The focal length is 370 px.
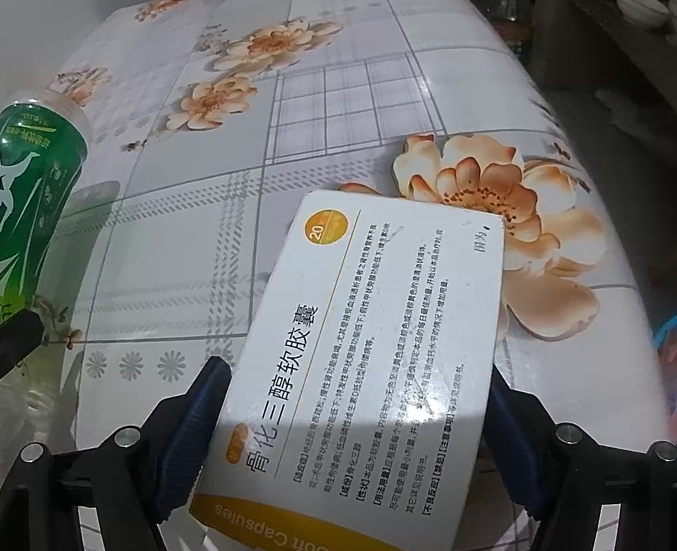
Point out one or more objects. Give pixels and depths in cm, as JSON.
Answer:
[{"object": "medicine carton", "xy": [371, 353], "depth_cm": 9.9}]

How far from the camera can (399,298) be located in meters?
0.11

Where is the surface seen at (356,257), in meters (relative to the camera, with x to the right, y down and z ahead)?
(0.006, -0.006, 0.117)

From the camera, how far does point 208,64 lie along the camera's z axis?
0.24 meters

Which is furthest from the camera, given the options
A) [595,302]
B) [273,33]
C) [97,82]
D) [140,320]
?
[97,82]

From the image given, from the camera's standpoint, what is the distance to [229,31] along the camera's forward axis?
278 millimetres

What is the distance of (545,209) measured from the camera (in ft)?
0.41

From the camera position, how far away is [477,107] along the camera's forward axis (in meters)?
0.16

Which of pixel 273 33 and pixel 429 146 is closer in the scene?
pixel 429 146

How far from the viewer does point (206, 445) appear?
0.09 metres

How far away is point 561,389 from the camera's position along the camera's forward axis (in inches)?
3.69

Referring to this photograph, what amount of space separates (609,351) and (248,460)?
115 mm

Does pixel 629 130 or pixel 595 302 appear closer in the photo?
pixel 595 302

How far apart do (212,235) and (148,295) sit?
38 mm

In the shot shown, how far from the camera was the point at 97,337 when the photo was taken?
135 millimetres

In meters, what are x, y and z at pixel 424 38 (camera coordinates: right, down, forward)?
(0.056, -0.158, 0.205)

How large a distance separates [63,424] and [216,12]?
426 millimetres

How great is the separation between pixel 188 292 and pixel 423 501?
11.2 cm
